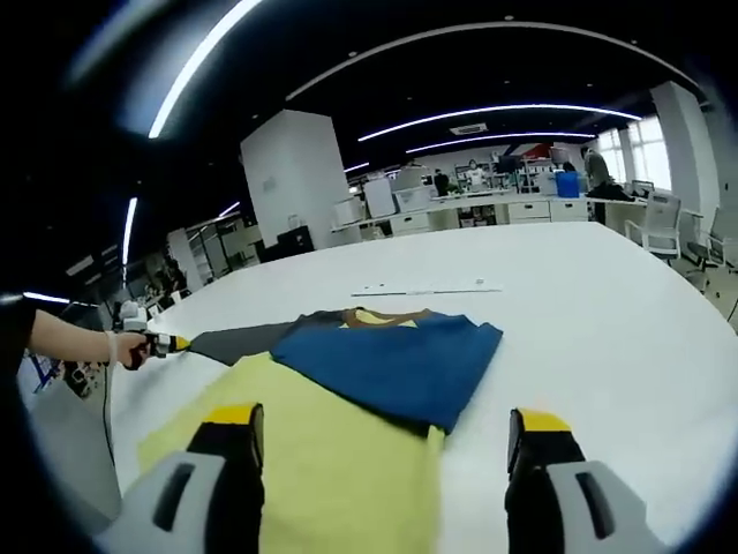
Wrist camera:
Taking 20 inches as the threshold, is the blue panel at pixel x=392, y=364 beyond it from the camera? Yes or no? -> no
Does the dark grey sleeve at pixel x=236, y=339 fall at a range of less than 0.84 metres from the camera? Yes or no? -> yes
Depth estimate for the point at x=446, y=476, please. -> roughly 127 millimetres
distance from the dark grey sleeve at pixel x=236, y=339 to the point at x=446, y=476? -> roughly 442 millimetres
